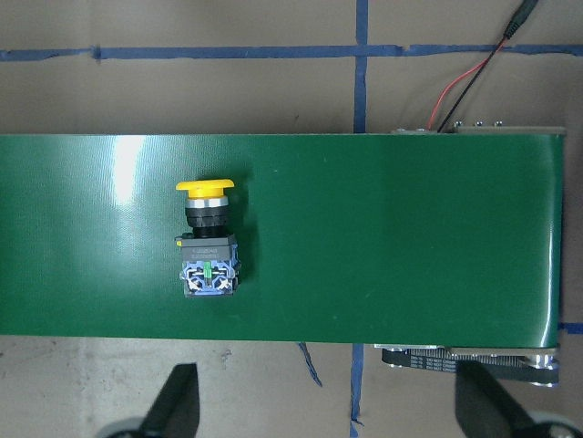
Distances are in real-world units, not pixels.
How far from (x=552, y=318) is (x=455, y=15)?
0.257 metres

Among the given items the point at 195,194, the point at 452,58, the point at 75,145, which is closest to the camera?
the point at 195,194

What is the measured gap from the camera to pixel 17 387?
15.52 inches

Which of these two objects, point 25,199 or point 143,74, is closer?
point 25,199

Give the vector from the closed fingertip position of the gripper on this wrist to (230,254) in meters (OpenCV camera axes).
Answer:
(-0.055, -0.034, 0.130)

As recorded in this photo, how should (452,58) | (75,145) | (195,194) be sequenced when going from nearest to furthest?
1. (195,194)
2. (75,145)
3. (452,58)

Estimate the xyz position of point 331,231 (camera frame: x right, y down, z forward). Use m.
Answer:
(0.027, 0.009, 0.307)

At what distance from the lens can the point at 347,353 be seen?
380 millimetres

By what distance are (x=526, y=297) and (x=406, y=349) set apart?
94mm

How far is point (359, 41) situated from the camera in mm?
367

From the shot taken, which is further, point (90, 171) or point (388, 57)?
point (388, 57)

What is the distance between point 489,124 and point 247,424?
343 millimetres

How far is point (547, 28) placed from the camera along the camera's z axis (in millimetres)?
360

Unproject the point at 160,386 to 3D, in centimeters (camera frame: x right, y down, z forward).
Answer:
(-12.2, 15.4, 38.9)

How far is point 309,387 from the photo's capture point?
38.3 centimetres

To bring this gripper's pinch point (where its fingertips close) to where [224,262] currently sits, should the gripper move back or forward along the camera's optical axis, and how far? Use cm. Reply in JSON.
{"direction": "forward", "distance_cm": 12.9}

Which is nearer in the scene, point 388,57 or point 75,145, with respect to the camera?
point 75,145

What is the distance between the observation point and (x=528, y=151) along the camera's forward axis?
298 millimetres

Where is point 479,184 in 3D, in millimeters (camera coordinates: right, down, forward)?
(132, -24, 301)

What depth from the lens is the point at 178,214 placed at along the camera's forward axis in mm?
312

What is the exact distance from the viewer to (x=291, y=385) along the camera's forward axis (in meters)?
0.383

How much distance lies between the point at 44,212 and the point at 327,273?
0.215 m

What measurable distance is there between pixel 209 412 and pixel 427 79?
1.164 ft

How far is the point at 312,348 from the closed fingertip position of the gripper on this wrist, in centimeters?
22.9

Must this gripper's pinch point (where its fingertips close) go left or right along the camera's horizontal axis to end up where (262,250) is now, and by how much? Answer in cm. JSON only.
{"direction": "left", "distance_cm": 3.4}

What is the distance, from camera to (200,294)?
0.292 metres

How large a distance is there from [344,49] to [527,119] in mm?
169
